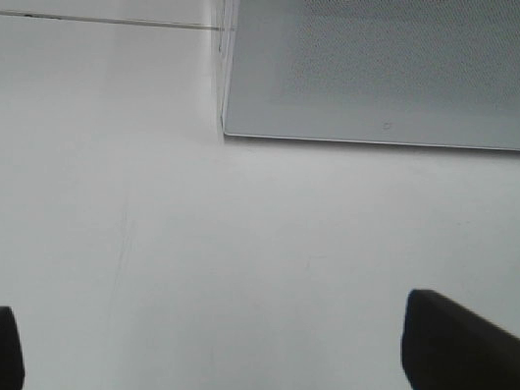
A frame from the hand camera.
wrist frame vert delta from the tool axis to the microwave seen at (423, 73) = Up by 3.2cm.
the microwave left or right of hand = Right.
